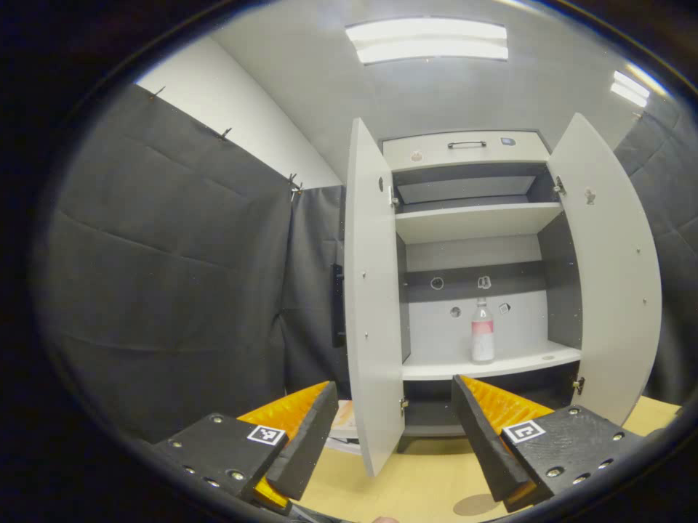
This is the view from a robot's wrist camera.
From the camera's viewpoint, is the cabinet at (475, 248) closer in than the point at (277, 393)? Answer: yes
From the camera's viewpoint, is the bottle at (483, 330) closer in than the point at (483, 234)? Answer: yes
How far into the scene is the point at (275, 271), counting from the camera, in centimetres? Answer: In this image, the depth of the point at (275, 271) is roughly 123.9 centimetres.
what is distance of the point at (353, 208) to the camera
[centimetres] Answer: The point at (353, 208) has a depth from the camera of 37.6 centimetres.
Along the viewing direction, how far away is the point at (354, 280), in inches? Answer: Along the camera's viewing axis, the point at (354, 280) is 13.5 inches out.
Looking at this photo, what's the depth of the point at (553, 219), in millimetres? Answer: From the lens, the point at (553, 219) is about 499 millimetres away.
